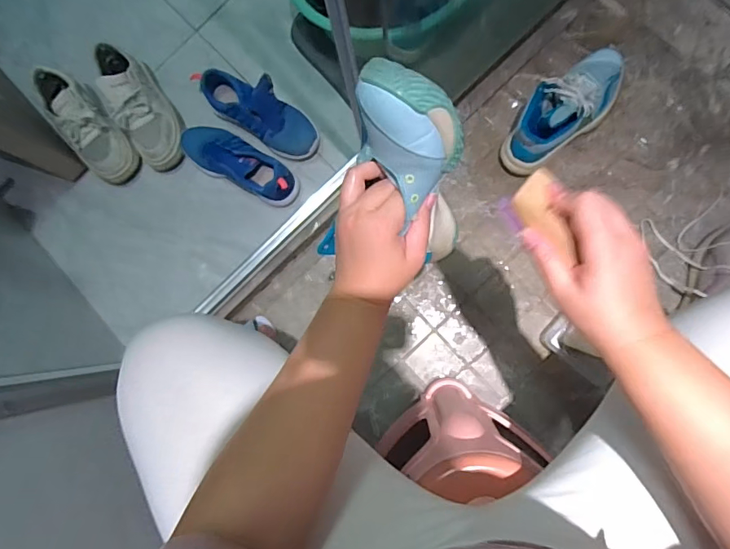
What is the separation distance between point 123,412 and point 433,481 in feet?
1.185

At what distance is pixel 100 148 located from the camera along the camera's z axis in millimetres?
977

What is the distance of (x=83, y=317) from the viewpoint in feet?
3.275

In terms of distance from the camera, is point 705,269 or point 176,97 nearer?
point 705,269

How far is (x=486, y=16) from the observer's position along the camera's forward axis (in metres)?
0.998

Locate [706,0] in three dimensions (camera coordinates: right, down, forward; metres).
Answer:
(0.712, -0.571, 1.013)

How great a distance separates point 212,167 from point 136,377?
1.918 ft

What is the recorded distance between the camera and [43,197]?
1077 millimetres

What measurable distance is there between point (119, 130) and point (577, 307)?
970mm

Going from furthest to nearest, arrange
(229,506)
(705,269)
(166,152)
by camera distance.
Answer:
(166,152), (705,269), (229,506)

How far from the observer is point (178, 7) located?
107.2 centimetres

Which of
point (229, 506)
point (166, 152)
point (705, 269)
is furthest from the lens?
point (166, 152)

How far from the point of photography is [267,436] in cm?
35.6

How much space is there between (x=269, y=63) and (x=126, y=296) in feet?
1.957

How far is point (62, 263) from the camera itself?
0.995 metres

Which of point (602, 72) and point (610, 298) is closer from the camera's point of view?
point (610, 298)

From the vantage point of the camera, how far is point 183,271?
3.326 ft

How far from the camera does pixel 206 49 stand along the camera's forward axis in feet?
3.462

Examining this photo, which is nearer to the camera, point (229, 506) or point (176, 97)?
point (229, 506)

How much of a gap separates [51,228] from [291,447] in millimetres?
946

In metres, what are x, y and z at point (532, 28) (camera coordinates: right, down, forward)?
(0.352, -0.517, 1.011)

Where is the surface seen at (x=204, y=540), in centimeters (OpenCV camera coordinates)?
(-11.7, 19.3, 33.4)

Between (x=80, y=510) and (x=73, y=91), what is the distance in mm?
805
